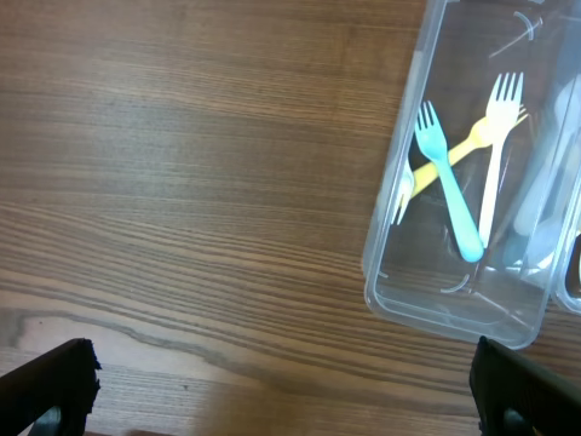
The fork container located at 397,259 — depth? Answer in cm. 39.0
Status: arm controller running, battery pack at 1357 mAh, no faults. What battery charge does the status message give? 1357 mAh
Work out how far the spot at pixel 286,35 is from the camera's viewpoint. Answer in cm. 38.9
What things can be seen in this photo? A clear plastic bin holding some small forks, part of another clear container, a wooden surface and two black gripper fingers.
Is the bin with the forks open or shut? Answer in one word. Open
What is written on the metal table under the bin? The surface under the bin looks like wood, not metal, and no writing can be seen on it.
